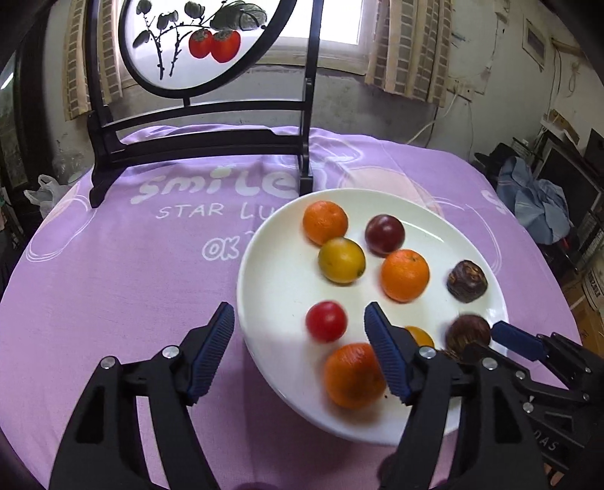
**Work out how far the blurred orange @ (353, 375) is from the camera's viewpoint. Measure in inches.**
The depth is 4.5in.

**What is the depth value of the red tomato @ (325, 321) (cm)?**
It's about 14.5cm away.

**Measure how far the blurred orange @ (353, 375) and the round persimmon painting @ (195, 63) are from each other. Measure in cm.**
My estimate is 36.2cm.

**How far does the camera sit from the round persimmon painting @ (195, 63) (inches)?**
Estimated at 8.1in.

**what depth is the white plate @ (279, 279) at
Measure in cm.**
Close to 19.2cm.

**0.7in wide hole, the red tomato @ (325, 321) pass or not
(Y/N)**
N

